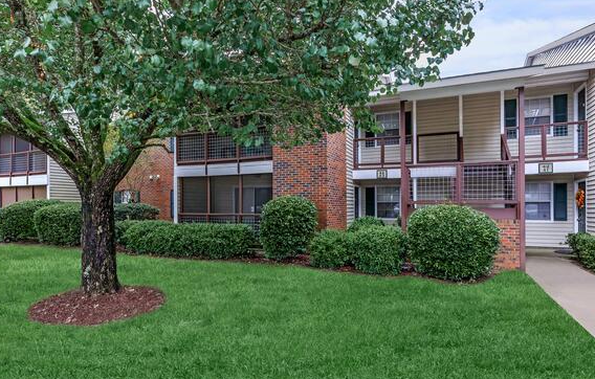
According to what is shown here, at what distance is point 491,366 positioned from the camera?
162 inches

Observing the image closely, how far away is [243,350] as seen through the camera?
14.7ft

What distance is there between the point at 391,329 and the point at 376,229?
4115 millimetres

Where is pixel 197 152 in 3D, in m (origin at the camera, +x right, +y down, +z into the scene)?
(-3.33, -1.23, 13.32)

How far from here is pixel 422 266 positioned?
8.32 meters

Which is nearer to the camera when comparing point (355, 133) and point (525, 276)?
point (525, 276)

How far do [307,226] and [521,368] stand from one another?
20.5 ft

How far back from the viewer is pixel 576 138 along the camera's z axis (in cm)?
1211

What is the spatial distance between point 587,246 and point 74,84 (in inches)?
431

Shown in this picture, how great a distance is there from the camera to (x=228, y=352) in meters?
4.43

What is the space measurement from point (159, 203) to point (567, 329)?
1628cm

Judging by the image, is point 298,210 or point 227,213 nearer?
point 298,210

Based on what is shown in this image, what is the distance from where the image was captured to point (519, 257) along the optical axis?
906cm

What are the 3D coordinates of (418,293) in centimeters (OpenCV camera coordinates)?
(203, 175, 688)

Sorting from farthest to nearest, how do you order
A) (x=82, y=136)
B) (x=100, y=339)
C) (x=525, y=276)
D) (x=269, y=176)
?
(x=269, y=176), (x=525, y=276), (x=82, y=136), (x=100, y=339)

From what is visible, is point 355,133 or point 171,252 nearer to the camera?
point 171,252

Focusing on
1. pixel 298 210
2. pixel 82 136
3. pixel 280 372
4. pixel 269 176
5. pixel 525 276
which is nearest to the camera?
pixel 280 372

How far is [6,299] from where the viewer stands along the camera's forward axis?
6.49 meters

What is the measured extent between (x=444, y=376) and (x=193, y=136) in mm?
11245

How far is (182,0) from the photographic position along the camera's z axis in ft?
13.5

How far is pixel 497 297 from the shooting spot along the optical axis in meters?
6.61

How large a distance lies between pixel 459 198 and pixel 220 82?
697 centimetres

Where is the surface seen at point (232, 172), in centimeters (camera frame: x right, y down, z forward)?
(-207, -54, 1269)
